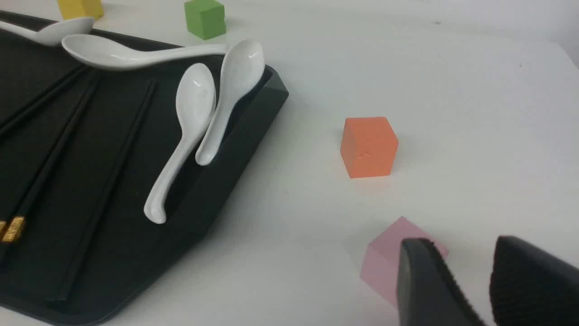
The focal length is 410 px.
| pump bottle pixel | not in frame |
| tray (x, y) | 235,150 |
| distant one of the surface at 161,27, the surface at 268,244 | the surface at 161,27 |
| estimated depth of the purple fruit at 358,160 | no purple fruit visible |
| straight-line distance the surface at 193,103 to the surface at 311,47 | 0.211 m |
